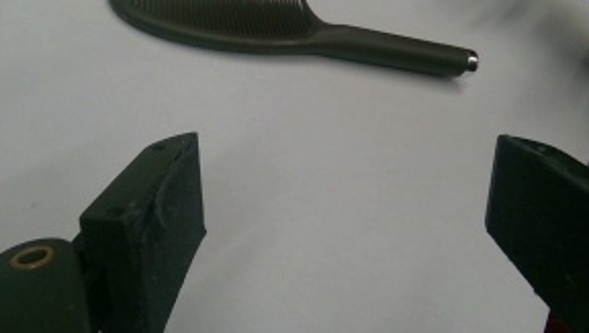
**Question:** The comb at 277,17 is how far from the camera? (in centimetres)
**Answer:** 24.3 cm

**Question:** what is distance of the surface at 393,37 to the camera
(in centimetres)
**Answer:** 26.1 cm

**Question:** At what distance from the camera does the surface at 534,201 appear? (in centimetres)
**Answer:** 9.0 cm

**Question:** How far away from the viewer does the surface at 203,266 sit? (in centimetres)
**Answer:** 16.0 cm

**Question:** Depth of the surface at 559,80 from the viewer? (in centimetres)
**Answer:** 36.3 cm

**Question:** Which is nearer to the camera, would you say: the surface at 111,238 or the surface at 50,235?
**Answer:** the surface at 111,238

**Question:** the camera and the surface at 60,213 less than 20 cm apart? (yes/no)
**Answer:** yes

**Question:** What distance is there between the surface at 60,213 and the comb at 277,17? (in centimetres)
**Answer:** 15.2 cm

